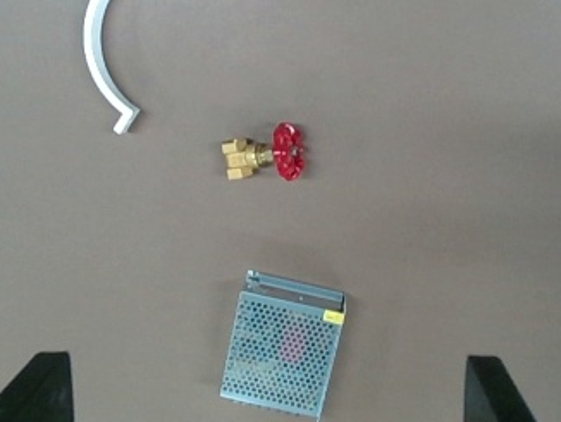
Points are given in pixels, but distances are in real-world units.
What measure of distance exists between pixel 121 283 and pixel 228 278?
0.353 ft

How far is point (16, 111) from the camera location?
646mm

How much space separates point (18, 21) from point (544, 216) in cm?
53.0

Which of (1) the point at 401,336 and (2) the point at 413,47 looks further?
(1) the point at 401,336

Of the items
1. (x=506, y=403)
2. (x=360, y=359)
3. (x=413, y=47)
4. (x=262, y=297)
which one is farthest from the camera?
(x=360, y=359)

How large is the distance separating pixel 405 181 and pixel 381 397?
22.2 centimetres

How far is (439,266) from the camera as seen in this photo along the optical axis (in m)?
0.65

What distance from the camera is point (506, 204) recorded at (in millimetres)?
623

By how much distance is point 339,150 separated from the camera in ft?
2.05

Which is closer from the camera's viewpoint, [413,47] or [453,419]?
[413,47]

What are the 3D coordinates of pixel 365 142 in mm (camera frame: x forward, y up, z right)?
(620, 65, 80)

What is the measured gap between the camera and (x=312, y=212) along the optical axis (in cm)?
64.3

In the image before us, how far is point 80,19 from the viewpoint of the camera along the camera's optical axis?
2.021 ft

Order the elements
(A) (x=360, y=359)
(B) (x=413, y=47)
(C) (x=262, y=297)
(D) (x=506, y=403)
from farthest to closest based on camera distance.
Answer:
(A) (x=360, y=359), (C) (x=262, y=297), (B) (x=413, y=47), (D) (x=506, y=403)

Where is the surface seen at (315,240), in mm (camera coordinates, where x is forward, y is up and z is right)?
(650, -27, 35)

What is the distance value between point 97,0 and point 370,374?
44.4 cm

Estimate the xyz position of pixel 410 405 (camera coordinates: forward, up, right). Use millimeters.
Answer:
(686, -193, 131)

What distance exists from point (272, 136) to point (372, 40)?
0.423 ft

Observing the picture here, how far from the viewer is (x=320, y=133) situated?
2.040ft

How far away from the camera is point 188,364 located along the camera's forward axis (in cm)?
69.8

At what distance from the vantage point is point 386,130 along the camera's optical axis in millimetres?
615

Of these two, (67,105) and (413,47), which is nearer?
(413,47)

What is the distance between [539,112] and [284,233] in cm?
26.4
